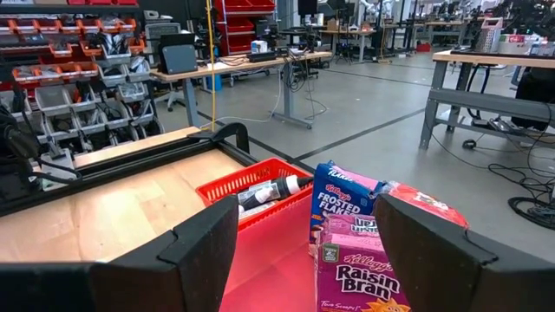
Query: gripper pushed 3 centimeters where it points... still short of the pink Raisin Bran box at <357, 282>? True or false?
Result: True.
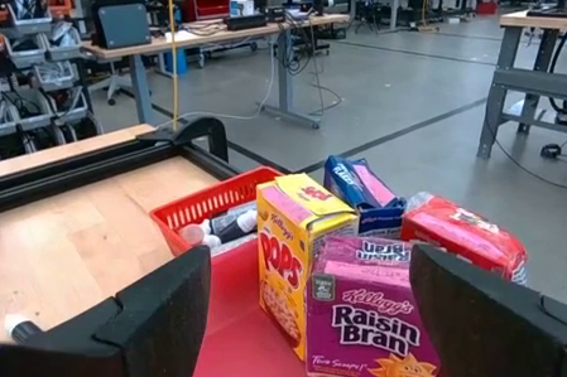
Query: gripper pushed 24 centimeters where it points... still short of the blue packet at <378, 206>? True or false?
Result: False.
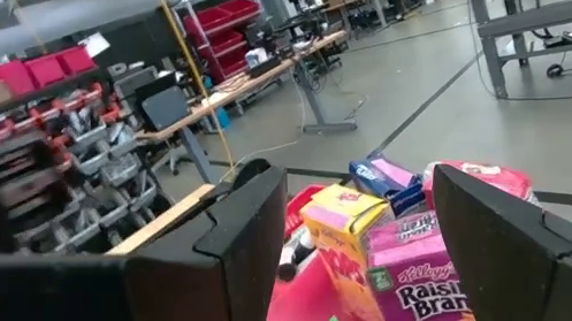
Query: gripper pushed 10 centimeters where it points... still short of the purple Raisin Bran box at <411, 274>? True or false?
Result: False.
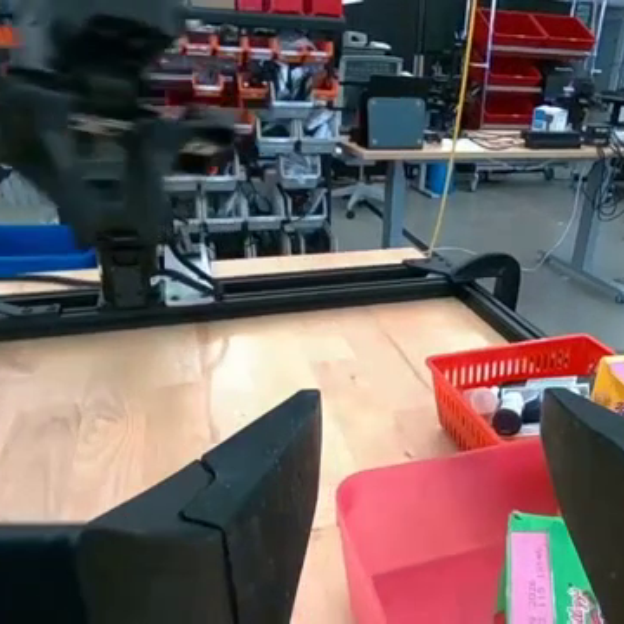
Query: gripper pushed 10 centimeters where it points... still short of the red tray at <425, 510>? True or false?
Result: True.
